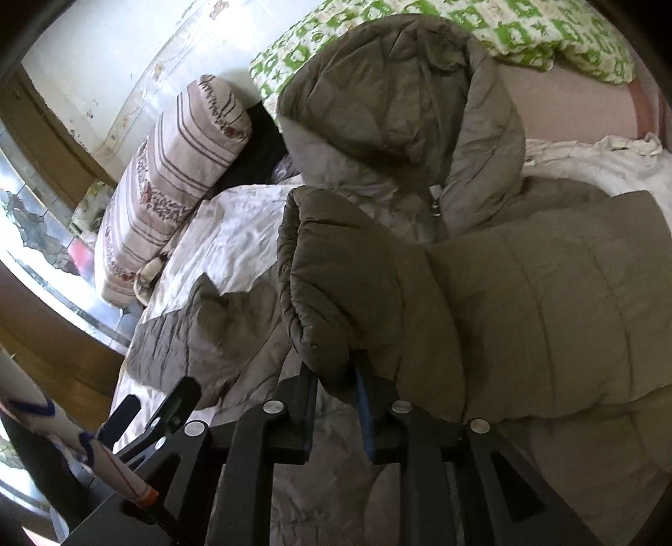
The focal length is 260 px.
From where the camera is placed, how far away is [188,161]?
1.418 ft

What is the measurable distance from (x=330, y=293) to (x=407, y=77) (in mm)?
275

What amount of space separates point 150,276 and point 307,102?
588 mm

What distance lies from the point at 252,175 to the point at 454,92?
0.450m

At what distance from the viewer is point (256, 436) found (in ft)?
0.199

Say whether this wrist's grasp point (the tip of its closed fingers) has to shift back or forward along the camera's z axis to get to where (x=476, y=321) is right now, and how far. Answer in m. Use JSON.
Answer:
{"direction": "forward", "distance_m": 0.022}

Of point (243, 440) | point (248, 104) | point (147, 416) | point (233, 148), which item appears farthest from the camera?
point (248, 104)

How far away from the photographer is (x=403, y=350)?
0.389ft

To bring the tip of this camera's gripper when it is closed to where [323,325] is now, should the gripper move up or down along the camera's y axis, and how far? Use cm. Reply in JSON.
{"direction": "up", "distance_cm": 2.2}

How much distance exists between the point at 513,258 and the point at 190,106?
599mm

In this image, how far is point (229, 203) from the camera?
523mm

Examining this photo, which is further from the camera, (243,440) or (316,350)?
(316,350)

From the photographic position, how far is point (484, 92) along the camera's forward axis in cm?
17.2

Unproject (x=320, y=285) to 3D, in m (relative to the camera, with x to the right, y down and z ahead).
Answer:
(-0.005, -0.002, 0.108)

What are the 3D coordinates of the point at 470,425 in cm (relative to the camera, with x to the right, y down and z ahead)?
(4.2, 4.1, 6.2)

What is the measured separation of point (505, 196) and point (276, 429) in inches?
11.23

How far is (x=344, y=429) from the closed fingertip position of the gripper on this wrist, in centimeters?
8.4

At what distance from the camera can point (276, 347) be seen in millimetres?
255

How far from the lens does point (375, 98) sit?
23.3cm

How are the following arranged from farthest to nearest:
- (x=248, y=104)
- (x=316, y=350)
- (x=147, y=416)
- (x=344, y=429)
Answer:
(x=248, y=104), (x=147, y=416), (x=344, y=429), (x=316, y=350)

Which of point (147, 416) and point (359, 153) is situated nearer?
point (359, 153)

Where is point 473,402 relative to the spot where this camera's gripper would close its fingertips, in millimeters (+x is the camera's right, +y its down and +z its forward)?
(87, 34, 4)

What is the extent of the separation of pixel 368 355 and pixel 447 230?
0.625 feet

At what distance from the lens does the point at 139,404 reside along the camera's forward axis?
179mm

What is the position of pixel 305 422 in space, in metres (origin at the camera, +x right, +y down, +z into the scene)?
(-0.008, 0.041, 0.072)

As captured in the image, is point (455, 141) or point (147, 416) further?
point (147, 416)

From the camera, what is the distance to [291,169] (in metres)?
0.502
